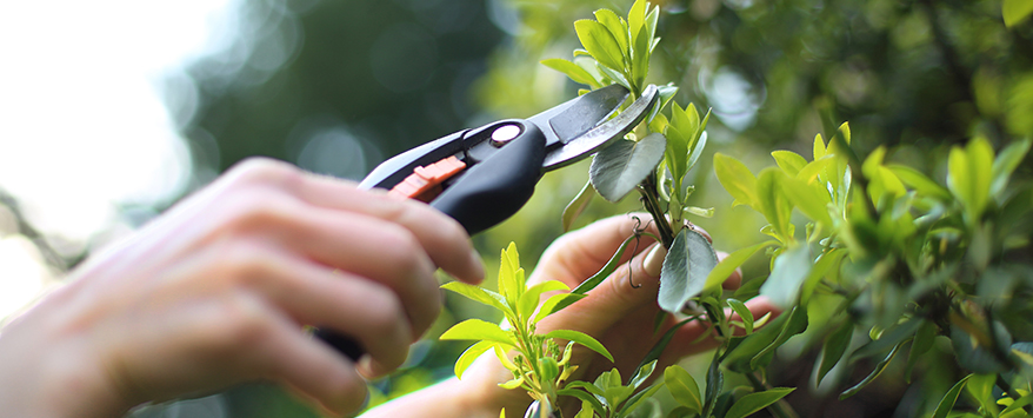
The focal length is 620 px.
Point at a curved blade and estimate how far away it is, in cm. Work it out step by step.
Position in the image: (602, 132)
Edges: (542, 170), (659, 94)
Size in the image = √((659 - 542)² + (170 - 94)²) = 140 px
Real size ≈ 6.1 cm
Distance = focal length × real size / size in the image = 620 × 6.1 / 140 = 27.0 cm
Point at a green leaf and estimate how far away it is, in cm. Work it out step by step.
Position in the image: (685, 270)
Edges: (667, 311), (700, 234)
Size in the image = √((700 - 667)² + (311 - 234)²) = 84 px
Real size ≈ 3.2 cm
Distance = focal length × real size / size in the image = 620 × 3.2 / 84 = 23.6 cm
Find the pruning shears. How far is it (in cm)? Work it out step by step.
Position in the image: (502, 163)
Edges: (317, 332), (651, 85)
Size in the image = √((651 - 317)² + (332 - 85)²) = 415 px
Real size ≈ 19.1 cm
Distance = focal length × real size / size in the image = 620 × 19.1 / 415 = 28.5 cm
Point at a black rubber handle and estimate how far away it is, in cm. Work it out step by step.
Position in the image: (471, 192)
Edges: (320, 338), (537, 128)
Size in the image = √((537 - 320)² + (338 - 128)²) = 302 px
Real size ≈ 12.7 cm
Distance = focal length × real size / size in the image = 620 × 12.7 / 302 = 26.1 cm
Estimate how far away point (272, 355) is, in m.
0.209
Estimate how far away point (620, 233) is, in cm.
38.0
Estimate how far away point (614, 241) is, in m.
0.382
